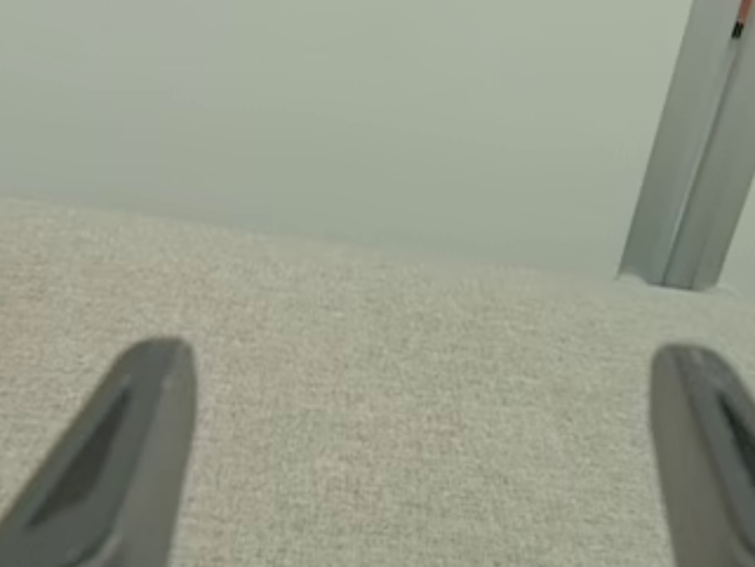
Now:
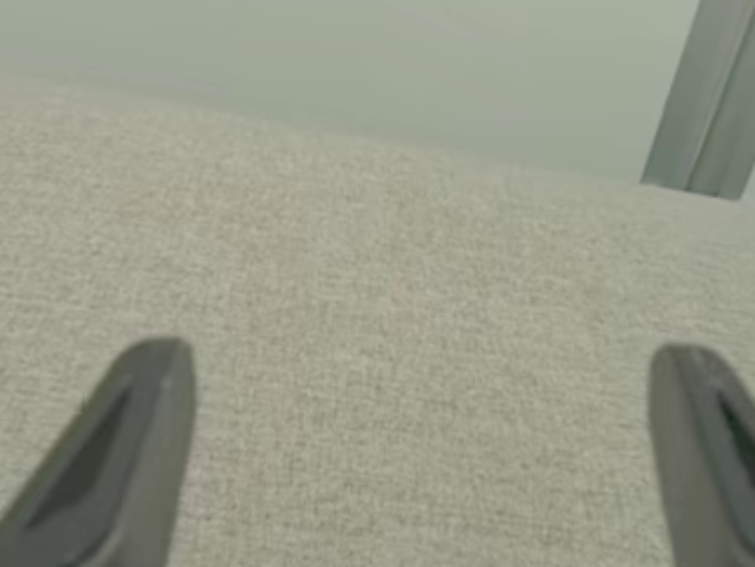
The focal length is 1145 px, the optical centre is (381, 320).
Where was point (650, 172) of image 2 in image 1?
[620, 276]
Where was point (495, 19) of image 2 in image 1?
[469, 123]
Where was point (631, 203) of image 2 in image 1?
[601, 300]
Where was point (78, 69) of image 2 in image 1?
[70, 182]
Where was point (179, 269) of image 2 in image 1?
hidden
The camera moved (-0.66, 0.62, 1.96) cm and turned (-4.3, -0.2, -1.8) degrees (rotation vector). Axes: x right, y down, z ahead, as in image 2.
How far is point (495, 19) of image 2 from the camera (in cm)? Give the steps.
Match in image 1: (469, 123)
Lens distortion: small
With the camera's turn undone = (469, 123) rotated by (4.3, 0.2, 1.8) degrees = (482, 36)
Parallax in y = 36 - 19 = 17 px
Pixels from centre = 36 - 320 = -284 px
Depth = (focal length · move down - pixels from centre · move ahead) / parallax = (1145 · 0.62 - (-284) · 1.96) / 17 = (709.9 - (-556.64)) / 17 = 1266.54 / 17 = 74.5 cm
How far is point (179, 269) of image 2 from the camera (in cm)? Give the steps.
Match in image 1: hidden, so can't triangulate
Estimated depth ≈ 34.4 cm
